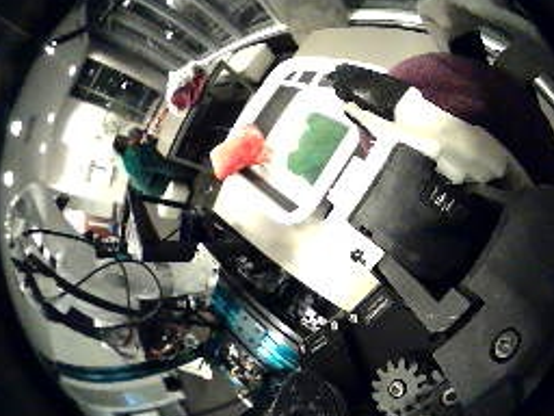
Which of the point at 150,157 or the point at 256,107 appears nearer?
the point at 256,107

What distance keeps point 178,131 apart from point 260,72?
3.856 ft

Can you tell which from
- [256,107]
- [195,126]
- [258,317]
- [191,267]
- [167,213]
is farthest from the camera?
[195,126]

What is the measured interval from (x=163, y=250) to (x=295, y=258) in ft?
1.784

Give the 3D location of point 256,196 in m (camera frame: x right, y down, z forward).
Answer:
(-0.043, -0.025, 0.339)

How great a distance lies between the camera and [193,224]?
4.143ft

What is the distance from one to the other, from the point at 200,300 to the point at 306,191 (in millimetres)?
491

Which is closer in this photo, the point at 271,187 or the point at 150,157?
the point at 271,187

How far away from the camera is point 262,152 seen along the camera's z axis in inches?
15.91

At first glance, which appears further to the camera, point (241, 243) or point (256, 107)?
point (241, 243)

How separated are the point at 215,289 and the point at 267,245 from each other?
8.72 inches

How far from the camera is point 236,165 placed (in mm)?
363

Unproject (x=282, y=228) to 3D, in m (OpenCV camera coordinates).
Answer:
(0.014, 0.055, 0.436)

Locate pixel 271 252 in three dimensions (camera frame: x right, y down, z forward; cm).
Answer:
(-1.6, 12.3, 44.5)

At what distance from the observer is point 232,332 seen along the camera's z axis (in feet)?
1.340

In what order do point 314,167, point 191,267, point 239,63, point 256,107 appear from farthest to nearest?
point 239,63, point 191,267, point 256,107, point 314,167

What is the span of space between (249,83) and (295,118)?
171.9 centimetres

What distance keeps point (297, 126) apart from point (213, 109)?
8.088ft

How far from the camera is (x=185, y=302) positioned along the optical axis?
1.680 ft

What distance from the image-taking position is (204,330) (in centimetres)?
49.8

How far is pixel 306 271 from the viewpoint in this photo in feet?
1.244

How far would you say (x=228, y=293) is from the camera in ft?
1.432

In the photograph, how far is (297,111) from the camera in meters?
0.431
